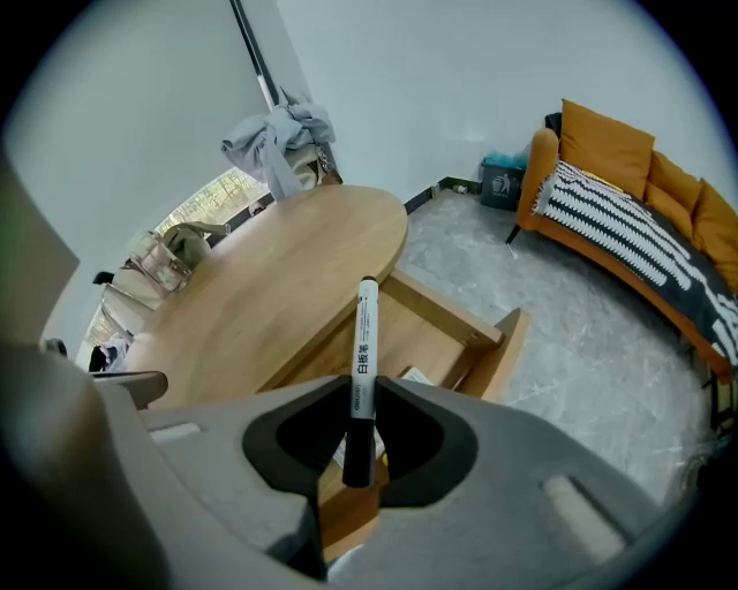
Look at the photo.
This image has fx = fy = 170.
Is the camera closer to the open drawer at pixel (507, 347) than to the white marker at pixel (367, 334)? no
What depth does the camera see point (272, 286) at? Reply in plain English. The z-distance from the camera to point (272, 286) is 220 millimeters.
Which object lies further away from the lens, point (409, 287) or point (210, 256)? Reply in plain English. Out of point (409, 287) and point (210, 256), the one further from the camera is point (210, 256).
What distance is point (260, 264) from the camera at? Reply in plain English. Point (260, 264) appears at a camera distance of 268 millimeters.
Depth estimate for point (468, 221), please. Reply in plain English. In this image, the depth of point (468, 221) is roughly 882 millimeters.
